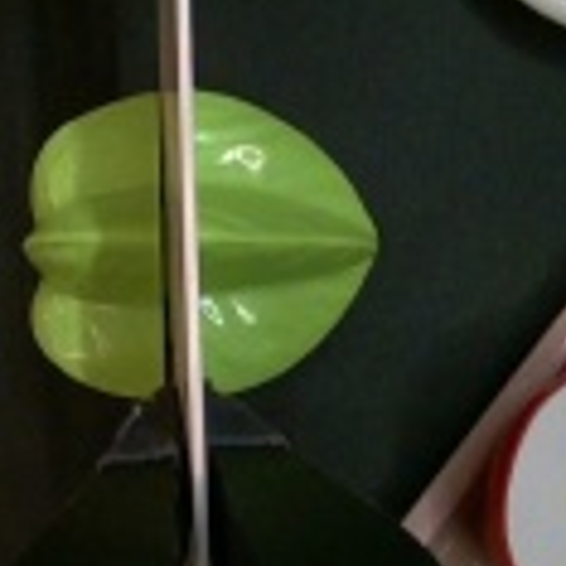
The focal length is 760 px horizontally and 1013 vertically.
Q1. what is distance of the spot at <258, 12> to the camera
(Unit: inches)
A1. 8.0 in

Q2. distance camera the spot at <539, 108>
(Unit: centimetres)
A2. 20.9 cm

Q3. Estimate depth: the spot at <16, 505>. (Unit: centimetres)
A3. 18.9 cm

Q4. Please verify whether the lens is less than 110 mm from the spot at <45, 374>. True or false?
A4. false

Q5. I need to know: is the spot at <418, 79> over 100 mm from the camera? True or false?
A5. true

